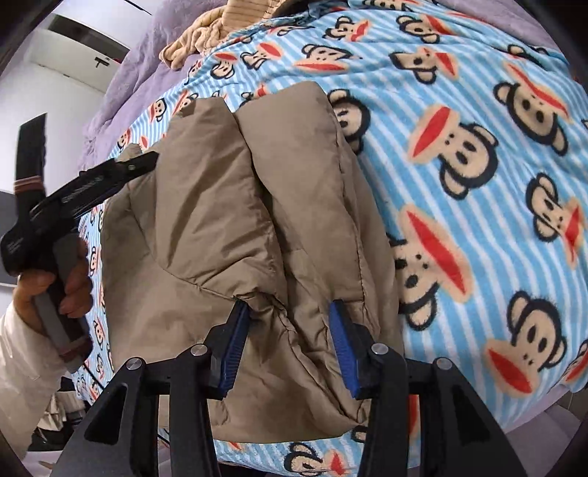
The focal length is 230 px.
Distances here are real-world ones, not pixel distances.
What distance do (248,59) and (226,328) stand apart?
14.18 inches

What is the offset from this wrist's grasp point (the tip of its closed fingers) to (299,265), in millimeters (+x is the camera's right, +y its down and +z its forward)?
(6, -28, 4)

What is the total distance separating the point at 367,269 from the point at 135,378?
115 mm

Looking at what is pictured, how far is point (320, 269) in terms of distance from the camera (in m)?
0.12

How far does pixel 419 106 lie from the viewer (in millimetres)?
138

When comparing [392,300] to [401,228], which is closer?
[392,300]

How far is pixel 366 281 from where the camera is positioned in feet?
0.37

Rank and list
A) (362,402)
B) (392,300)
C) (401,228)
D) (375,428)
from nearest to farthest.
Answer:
(375,428) < (362,402) < (392,300) < (401,228)

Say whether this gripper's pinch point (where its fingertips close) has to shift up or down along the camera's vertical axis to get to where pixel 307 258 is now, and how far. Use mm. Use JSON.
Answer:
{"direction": "up", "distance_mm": 32}

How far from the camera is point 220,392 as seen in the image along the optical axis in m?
0.06

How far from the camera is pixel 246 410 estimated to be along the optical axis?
0.337 ft

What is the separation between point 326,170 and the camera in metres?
0.12

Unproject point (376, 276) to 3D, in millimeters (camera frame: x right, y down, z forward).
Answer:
(51, 14, 123)

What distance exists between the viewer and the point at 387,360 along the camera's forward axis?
68mm

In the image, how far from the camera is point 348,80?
17.1cm

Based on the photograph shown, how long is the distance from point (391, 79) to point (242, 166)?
0.552 ft

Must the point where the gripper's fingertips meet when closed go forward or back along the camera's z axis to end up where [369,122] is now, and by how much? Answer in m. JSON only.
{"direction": "forward", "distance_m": 0.036}

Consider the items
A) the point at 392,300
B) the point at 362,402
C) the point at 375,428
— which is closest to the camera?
the point at 375,428

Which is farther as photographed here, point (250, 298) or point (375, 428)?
point (250, 298)

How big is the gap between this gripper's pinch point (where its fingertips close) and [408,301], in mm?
82

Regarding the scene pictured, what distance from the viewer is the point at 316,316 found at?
12.6 centimetres

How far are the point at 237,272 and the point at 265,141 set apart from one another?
0.278 feet

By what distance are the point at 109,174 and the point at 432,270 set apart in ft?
0.78

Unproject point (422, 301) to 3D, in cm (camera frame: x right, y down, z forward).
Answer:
(9.1, 3.4, 13.1)

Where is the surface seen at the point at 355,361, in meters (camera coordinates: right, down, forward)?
(0.024, 0.040, 0.072)

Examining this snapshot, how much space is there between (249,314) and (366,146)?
15.7cm

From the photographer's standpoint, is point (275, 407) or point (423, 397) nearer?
point (423, 397)
